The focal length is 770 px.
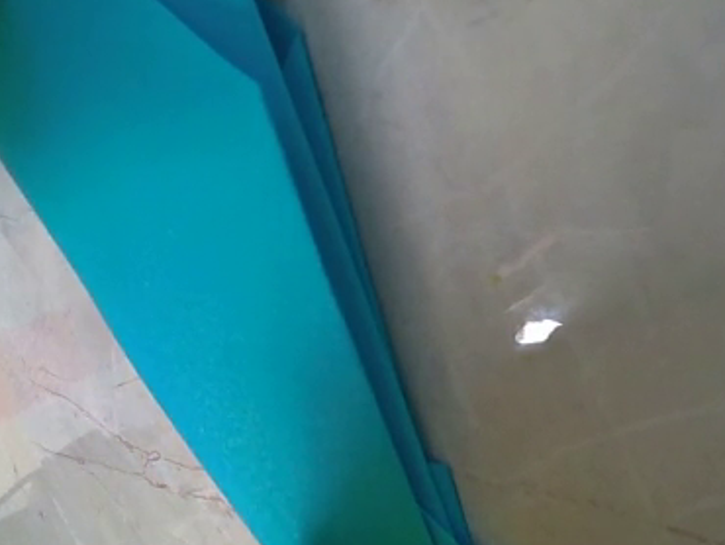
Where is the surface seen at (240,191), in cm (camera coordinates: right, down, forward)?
(-1.1, -0.7, 6.8)

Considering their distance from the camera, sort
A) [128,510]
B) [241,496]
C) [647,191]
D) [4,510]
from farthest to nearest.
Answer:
[4,510] → [128,510] → [241,496] → [647,191]

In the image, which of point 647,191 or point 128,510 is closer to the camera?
point 647,191

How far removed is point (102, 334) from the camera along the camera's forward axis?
11.4 cm

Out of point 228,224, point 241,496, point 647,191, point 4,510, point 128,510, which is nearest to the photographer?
point 647,191

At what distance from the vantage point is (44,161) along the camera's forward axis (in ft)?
0.293

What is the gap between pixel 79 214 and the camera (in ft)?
0.296

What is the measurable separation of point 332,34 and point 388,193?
0.013m

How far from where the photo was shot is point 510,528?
2.62 inches

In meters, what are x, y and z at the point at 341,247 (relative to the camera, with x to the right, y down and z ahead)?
(-0.002, -0.002, 0.065)

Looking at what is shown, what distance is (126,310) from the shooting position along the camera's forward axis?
9.3cm

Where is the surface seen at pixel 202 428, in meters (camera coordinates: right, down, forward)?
(-0.020, 0.019, 0.093)

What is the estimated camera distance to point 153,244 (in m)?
0.082

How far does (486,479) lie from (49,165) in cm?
6.1

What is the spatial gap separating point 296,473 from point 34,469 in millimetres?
117

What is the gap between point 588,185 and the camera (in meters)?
0.051

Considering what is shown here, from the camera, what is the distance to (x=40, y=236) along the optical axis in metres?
0.118

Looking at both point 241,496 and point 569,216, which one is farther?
point 241,496

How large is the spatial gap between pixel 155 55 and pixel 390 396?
0.120 feet

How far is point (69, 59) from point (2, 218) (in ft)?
0.198

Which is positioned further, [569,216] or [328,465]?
[328,465]

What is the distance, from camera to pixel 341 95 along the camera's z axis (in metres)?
0.063
